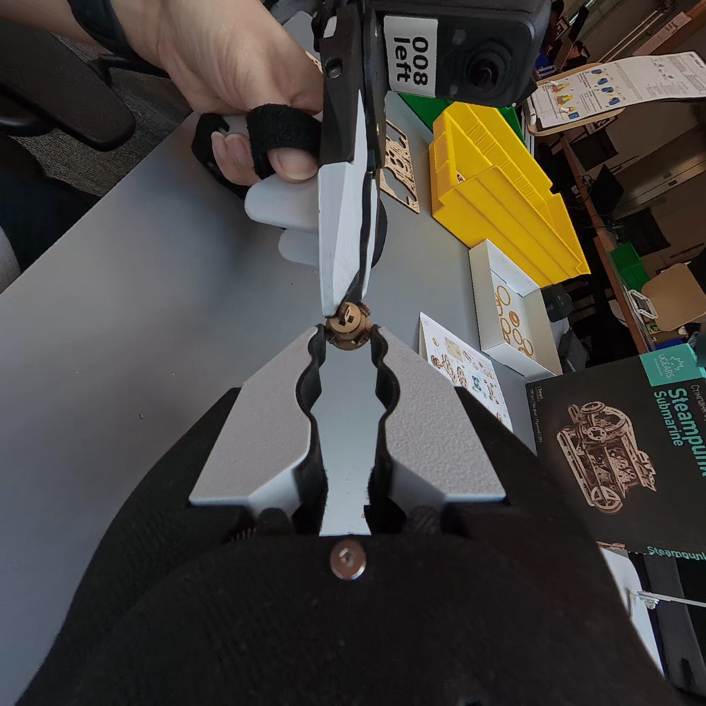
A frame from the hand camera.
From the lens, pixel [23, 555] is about 0.12 meters away.
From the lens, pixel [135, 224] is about 0.18 meters away.
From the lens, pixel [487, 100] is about 0.17 meters away.
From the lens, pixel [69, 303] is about 0.15 meters away.
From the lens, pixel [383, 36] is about 0.16 meters away.
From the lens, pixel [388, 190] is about 0.38 meters away.
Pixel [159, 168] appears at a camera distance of 0.20 meters.
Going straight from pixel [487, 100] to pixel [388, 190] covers 0.22 meters.
